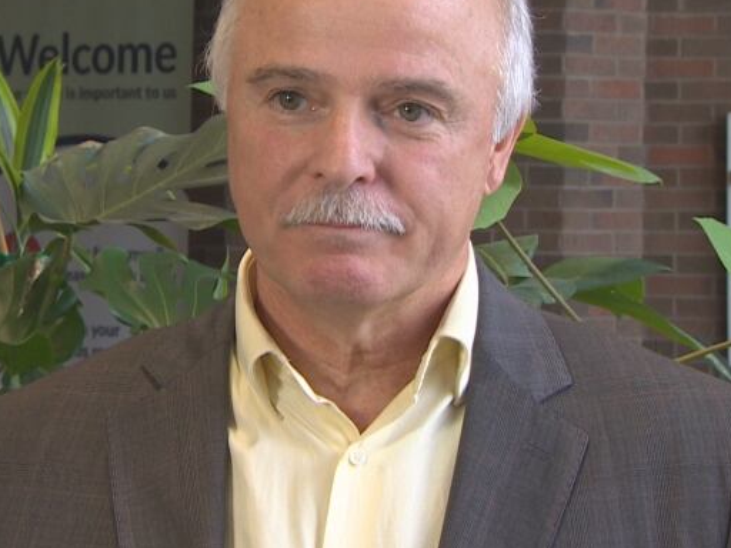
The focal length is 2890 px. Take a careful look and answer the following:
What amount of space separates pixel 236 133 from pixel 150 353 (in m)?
0.38

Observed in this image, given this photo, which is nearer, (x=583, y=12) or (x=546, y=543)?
(x=546, y=543)

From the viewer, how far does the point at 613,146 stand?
1211 cm

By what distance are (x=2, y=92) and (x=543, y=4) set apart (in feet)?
23.3

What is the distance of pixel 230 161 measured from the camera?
269cm

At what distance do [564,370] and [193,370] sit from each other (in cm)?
36

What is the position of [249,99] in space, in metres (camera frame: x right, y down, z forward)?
(-0.11, -0.16, 2.61)

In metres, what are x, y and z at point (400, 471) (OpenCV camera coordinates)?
(0.03, 0.18, 2.66)

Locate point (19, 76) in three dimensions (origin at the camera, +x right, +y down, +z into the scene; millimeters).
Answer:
(-1327, -758, 11063)

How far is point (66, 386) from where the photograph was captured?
114 inches

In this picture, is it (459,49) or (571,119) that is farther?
(571,119)

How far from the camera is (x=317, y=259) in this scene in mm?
2549

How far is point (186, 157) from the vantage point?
4.29 m

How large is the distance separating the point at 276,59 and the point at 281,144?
0.08 m

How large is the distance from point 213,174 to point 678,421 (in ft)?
5.74

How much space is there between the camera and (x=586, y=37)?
38.8 feet

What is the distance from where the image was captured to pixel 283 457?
2711 mm

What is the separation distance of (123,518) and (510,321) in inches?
17.0

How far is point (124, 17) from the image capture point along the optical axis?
1074cm

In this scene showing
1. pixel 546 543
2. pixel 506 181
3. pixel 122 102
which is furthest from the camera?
pixel 122 102

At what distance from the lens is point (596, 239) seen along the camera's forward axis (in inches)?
470

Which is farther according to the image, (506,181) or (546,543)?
(506,181)

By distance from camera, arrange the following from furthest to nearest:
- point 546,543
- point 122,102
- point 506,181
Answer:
point 122,102, point 506,181, point 546,543
